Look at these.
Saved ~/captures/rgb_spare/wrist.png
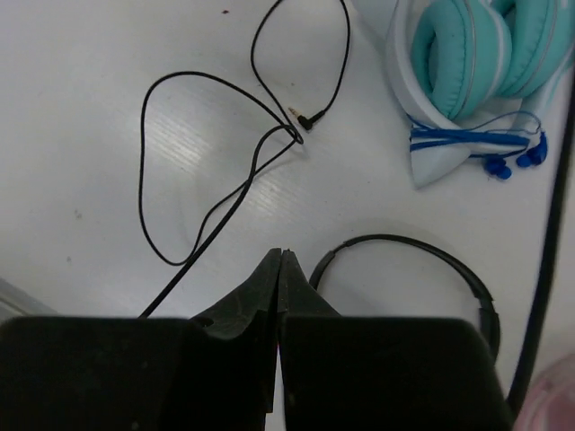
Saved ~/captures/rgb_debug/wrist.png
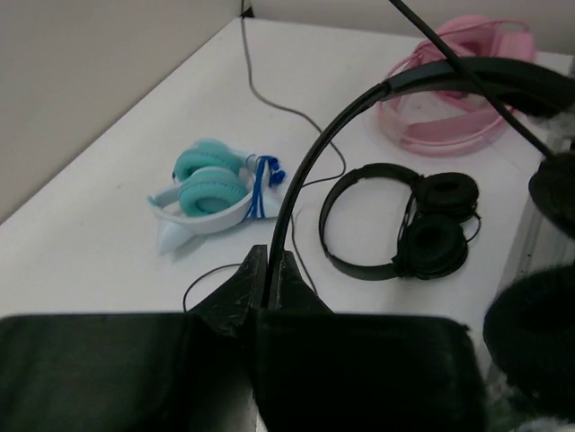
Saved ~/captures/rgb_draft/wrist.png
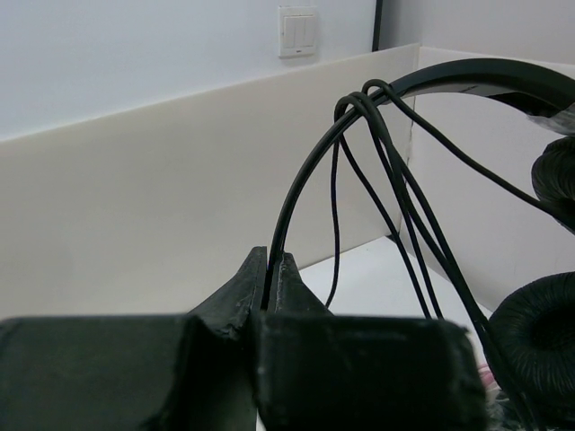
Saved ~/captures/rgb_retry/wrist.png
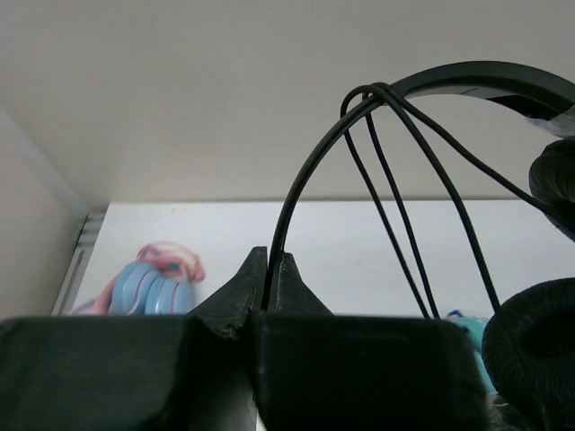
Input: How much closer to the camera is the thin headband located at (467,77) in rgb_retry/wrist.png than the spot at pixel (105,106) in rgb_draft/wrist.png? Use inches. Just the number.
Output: 17.8
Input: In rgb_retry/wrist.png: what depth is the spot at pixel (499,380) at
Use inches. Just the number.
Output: 5.8
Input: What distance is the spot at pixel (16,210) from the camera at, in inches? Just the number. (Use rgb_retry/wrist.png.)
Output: 21.7
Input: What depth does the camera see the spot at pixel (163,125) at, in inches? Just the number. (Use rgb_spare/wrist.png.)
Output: 12.3
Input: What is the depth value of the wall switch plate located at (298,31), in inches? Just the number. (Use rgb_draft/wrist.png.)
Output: 26.7
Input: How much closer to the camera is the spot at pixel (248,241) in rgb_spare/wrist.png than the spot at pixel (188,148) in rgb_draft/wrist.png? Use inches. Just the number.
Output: 13.9
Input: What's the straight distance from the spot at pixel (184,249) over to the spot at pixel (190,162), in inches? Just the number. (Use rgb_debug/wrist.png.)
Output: 4.6
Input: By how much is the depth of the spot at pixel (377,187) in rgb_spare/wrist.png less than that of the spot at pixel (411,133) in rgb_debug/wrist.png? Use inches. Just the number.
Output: 7.1
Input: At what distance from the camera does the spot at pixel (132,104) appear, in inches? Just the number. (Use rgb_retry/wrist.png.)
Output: 20.8
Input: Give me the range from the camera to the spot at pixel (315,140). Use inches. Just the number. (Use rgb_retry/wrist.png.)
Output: 23.3
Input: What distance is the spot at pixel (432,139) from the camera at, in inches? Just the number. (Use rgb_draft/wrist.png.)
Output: 35.1
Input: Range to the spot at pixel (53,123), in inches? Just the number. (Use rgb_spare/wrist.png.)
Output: 12.3
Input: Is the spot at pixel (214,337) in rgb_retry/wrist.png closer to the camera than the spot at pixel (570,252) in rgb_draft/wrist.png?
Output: Yep.
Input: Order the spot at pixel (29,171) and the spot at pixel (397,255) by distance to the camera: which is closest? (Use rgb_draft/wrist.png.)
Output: spot at pixel (29,171)
